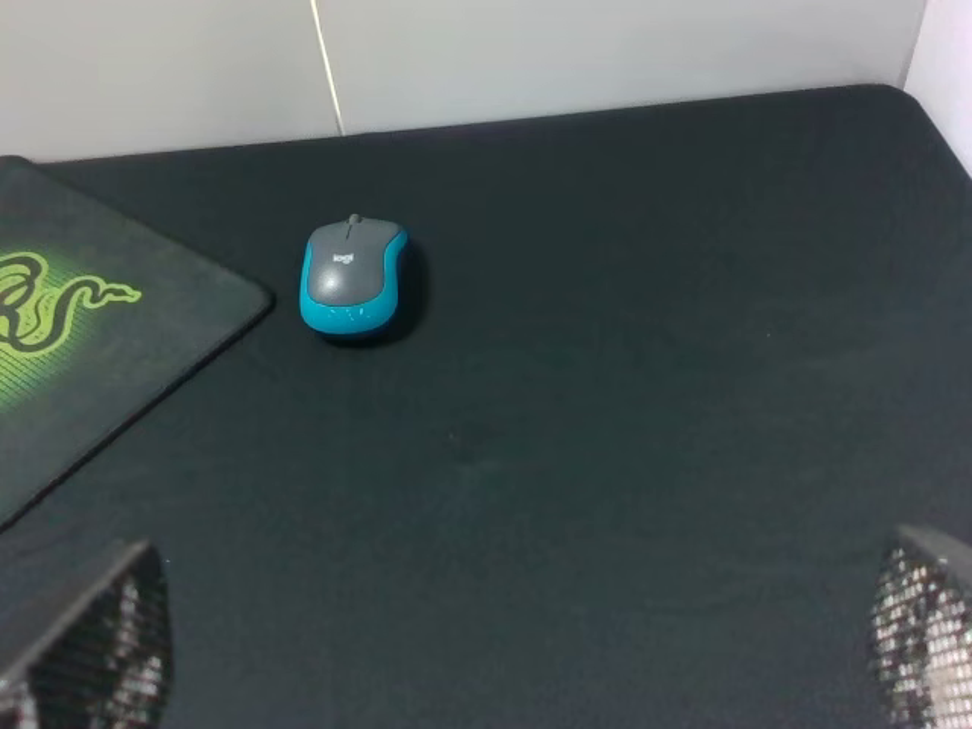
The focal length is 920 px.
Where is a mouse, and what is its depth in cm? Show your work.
Position in the image: (350, 280)
Opposite edges: (302, 268), (398, 283)
Size in the image = sqrt((398 - 302)^2 + (283 - 268)^2) = 97 px
True size ≈ 5.5 cm
Depth = focal length * true size / size in the image = 920 * 5.5 / 97 = 52.2 cm
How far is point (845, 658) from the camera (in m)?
0.366
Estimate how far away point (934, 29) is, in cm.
59.5
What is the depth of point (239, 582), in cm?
41.0
